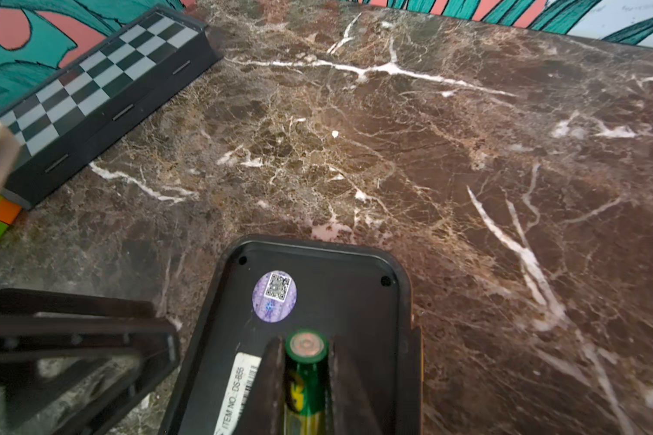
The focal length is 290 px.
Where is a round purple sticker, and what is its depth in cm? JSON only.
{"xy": [275, 290], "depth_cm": 14.7}
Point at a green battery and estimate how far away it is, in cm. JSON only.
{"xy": [307, 348], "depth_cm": 8.8}
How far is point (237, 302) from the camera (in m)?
0.148
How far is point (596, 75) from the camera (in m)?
0.214
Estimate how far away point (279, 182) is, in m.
0.229
